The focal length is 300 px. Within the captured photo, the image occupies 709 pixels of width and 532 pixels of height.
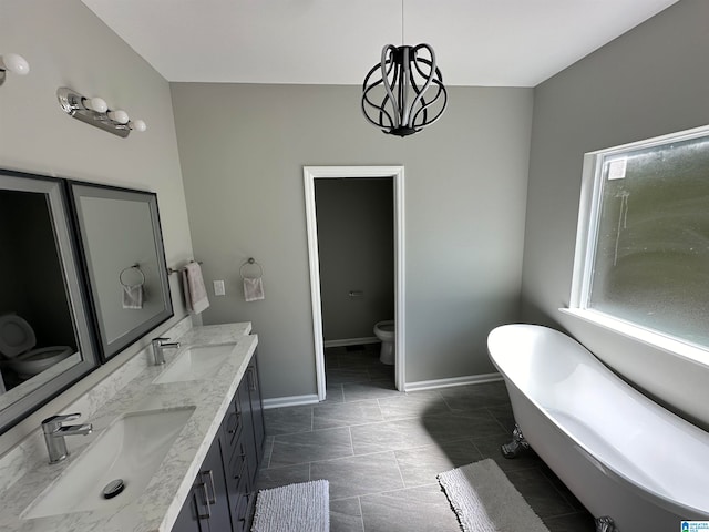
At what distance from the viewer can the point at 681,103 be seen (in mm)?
1582

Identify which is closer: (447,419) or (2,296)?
(2,296)

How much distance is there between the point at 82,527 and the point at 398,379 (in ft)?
8.11

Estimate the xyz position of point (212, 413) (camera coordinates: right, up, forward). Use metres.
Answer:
(-0.61, -0.64, 1.29)

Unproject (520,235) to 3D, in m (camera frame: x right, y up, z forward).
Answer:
(1.56, 0.29, 2.82)

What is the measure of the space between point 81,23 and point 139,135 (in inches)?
21.3

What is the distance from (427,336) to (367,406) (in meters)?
0.86

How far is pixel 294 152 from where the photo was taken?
242cm

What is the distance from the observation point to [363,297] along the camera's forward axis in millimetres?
4082

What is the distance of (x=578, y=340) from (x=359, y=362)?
2.18m

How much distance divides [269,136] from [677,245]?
2.77 metres

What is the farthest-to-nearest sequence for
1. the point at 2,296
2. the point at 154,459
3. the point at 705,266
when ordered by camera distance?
the point at 705,266 > the point at 154,459 > the point at 2,296

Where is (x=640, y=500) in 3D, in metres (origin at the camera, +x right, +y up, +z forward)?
(1.23, -1.01, 1.29)

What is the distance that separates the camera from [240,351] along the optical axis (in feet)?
6.21

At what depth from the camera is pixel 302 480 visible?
78.8 inches

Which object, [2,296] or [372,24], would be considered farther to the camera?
[372,24]

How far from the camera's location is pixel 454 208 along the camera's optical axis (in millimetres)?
2695

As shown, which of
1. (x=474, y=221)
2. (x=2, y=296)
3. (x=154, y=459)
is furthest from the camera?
(x=474, y=221)

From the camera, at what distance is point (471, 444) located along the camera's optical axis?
88.7 inches

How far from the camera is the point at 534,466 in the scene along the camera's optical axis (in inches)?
81.1

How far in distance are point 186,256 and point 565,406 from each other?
3087 mm

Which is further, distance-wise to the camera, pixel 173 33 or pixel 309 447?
pixel 309 447

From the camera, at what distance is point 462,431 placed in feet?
7.86
